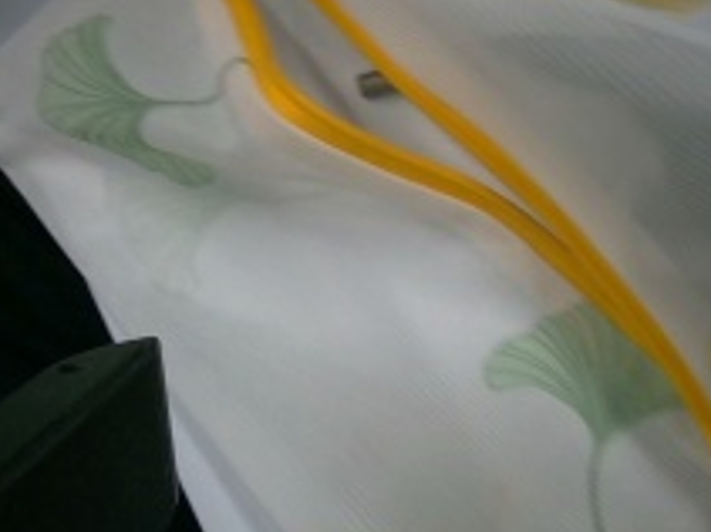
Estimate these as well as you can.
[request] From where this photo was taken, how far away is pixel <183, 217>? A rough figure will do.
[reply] 0.19 m
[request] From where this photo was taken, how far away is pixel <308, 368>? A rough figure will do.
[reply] 0.17 m
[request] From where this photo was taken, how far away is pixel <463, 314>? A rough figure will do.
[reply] 0.16 m
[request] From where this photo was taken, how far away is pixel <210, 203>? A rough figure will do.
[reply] 0.19 m
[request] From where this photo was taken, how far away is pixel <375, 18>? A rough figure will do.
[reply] 0.18 m
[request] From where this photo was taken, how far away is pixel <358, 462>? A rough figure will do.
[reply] 0.16 m
